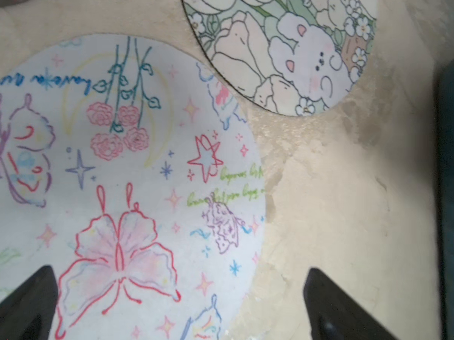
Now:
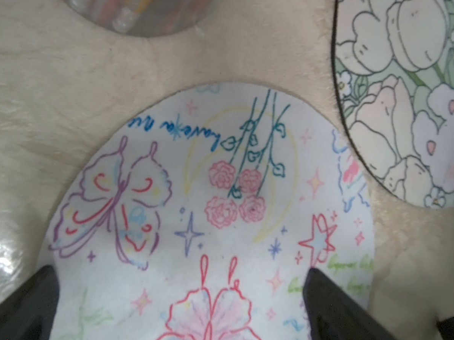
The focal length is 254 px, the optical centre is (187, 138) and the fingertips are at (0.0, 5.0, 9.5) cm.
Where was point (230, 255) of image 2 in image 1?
[124, 182]
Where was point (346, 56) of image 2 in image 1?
[193, 0]
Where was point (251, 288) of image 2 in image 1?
[152, 208]
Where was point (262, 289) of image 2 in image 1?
[162, 207]
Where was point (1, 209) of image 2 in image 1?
out of view
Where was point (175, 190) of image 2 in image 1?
[57, 133]
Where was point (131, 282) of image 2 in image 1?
[32, 219]
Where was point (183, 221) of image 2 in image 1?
[71, 159]
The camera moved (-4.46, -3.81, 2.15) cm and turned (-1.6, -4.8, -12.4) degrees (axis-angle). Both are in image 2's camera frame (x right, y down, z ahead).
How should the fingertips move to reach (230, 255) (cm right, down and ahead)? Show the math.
In image 1: (124, 182)
Lens distortion: small
Corrected for the turn = (124, 182) rotated by (1.6, 4.8, 12.4) degrees = (139, 162)
Shift in y = 162 − 255 = -93 px
Pixels from centre = 162 − 138 = 24 px
Depth = (focal length × move down − pixels from centre × move ahead) / shift = (254 × (-3.81) − 24 × 2.15) / (-93) = (-967.74 − 51.6) / (-93) = -1019.34 / (-93) = 11.0 cm
Right of the camera ≈ 1.9 cm
Down from the camera ≈ 4.8 cm
From the fingertips = (right, down, depth) − fingertips = (1.9, 4.8, 11.0) − (0.0, 5.0, 9.5) = (1.9, -0.2, 1.5) cm
If I closed now, would that point be between the fingertips? maybe
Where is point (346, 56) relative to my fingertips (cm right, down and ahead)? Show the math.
In image 1: (193, 0)
Lens distortion: small
Corrected for the turn = (193, 0) rotated by (1.6, 4.8, 12.4) degrees = (246, -4)
Shift in x = 246 − 346 = -100 px
Pixels from centre = 246 − 187 = 59 px
Depth = (focal length × move right − pixels from centre × move ahead) / shift = (254 × (-4.46) − 59 × 2.15) / (-100) = (-1132.84 − 126.85) / (-100) = -1259.69 / (-100) = 12.6 cm
Right of the camera ≈ 7.9 cm
Down from the camera ≈ -3.8 cm
From the fingertips = (right, down, depth) − fingertips = (7.9, -3.8, 12.6) − (0.0, 5.0, 9.5) = (7.9, -8.8, 3.1) cm
If I closed now, would that point be between the fingertips? no
